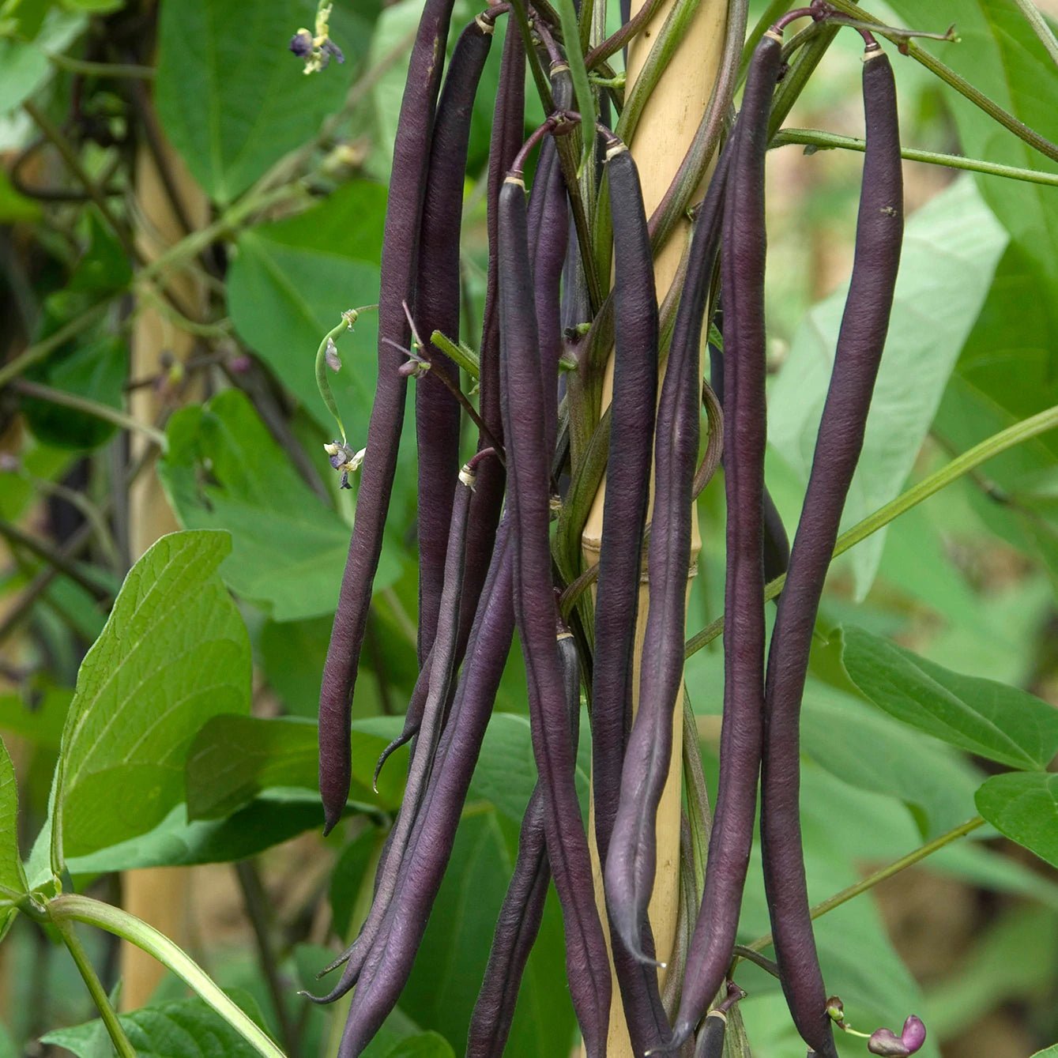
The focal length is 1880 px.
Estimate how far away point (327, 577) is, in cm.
45.6
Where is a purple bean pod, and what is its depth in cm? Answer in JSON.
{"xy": [740, 534], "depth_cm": 29.0}
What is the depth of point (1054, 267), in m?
0.41
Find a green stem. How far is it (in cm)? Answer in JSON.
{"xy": [883, 875], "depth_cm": 35.1}
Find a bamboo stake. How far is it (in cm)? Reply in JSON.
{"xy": [159, 520], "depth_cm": 56.2}
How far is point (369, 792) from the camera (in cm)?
42.7
